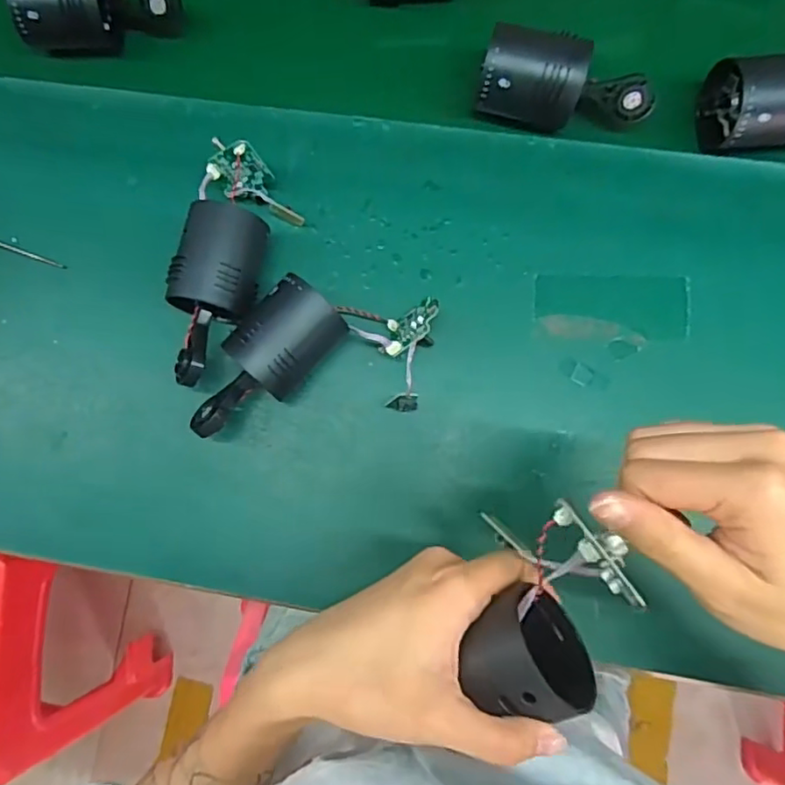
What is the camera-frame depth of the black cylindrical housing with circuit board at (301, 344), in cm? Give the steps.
Edge pixels: (191, 429), (437, 302)
True size across the line of sight: about 18.0 cm
Size in pixels = sqrt((437 - 191)^2 + (429 - 302)^2) = 277 px
Focal length: about 600 px
Distance = focal length * true size / size in pixels = 600 * 18.0 / 277 = 39.0 cm
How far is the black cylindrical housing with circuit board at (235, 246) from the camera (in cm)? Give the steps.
Edge pixels: (258, 155), (180, 385)
True size across the line of sight: about 16.3 cm
Size in pixels = sqrt((258 - 180)^2 + (385 - 155)^2) = 243 px
Distance = focal length * true size / size in pixels = 600 * 16.3 / 243 = 40.2 cm
